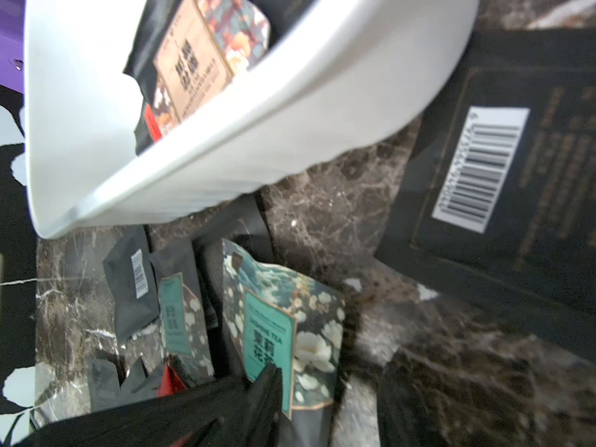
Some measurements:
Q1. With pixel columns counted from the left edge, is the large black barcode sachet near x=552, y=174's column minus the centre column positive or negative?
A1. Positive

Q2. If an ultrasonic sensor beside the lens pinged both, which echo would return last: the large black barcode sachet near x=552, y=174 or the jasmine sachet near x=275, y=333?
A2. The jasmine sachet

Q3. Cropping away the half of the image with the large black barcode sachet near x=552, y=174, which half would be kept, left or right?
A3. Left

